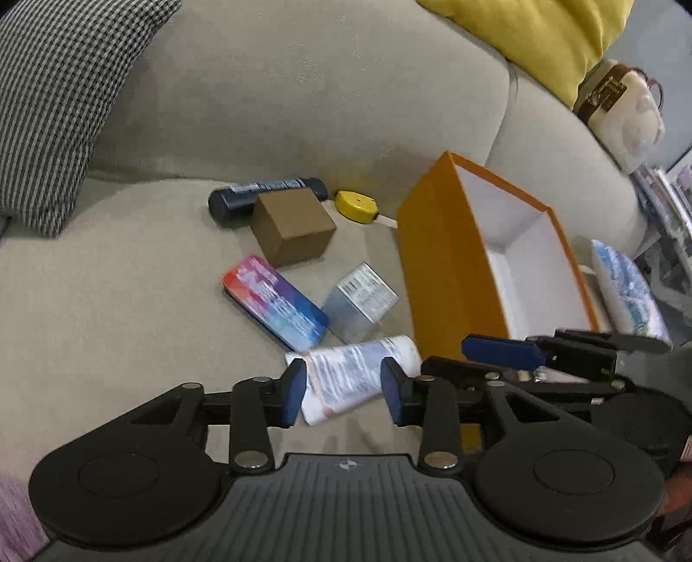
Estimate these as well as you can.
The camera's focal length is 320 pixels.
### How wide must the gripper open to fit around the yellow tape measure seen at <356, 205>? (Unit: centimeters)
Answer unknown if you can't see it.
Edge to edge, the yellow tape measure seen at <356, 205> spans 5.6 cm.

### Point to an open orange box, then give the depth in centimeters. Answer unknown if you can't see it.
<450, 259>, 28.8 cm

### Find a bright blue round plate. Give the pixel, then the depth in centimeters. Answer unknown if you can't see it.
unknown

